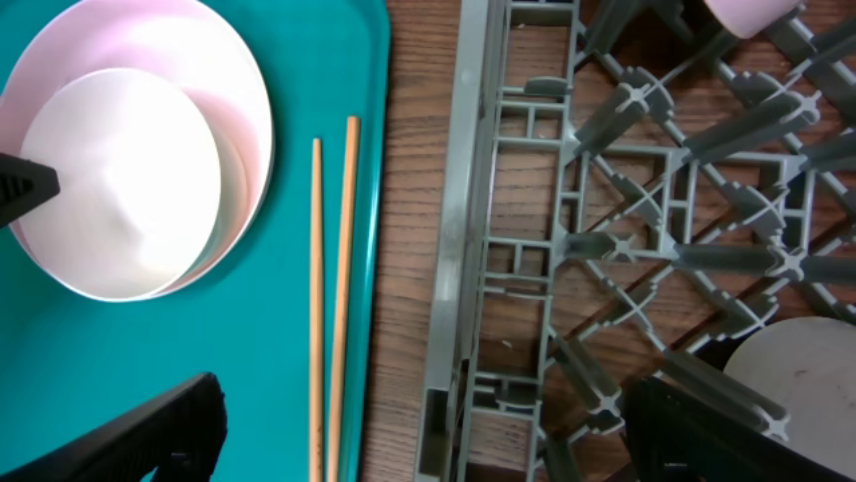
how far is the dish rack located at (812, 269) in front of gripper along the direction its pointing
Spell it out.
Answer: eleven centimetres
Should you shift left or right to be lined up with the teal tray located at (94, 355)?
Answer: left
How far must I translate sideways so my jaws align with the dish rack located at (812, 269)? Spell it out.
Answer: right eighteen centimetres
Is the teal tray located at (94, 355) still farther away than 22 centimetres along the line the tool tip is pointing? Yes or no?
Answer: no
